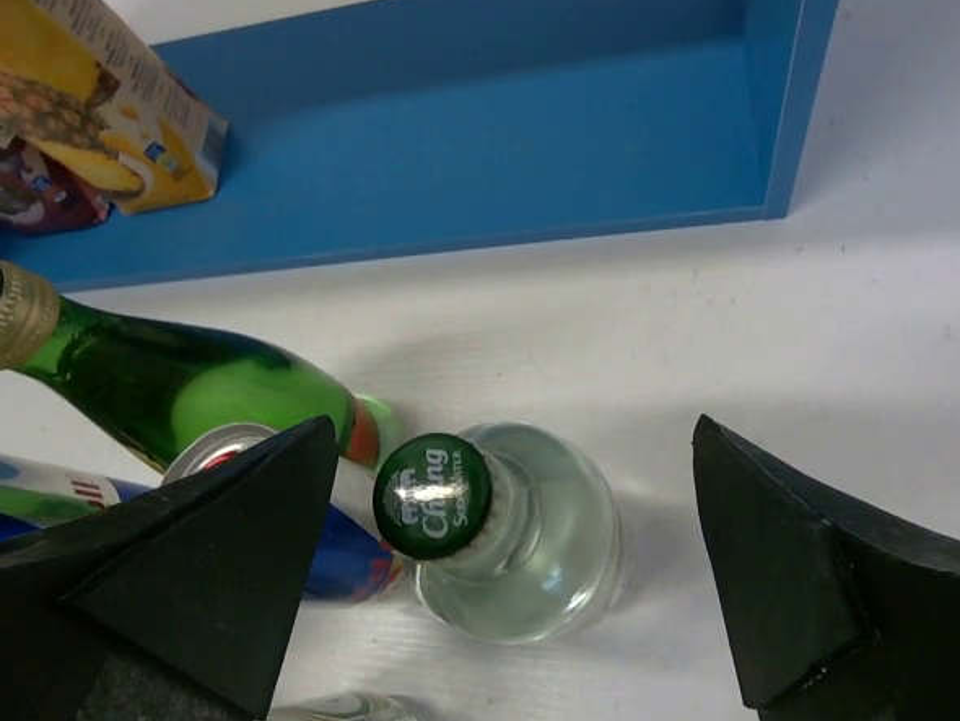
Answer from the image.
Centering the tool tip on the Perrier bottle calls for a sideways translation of 117 millimetres left.
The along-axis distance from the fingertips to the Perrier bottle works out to 42 millimetres.
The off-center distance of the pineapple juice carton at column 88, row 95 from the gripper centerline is 223 millimetres left.
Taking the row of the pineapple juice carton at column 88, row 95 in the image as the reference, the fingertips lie below it.
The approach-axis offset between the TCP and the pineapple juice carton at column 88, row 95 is 224 millimetres.
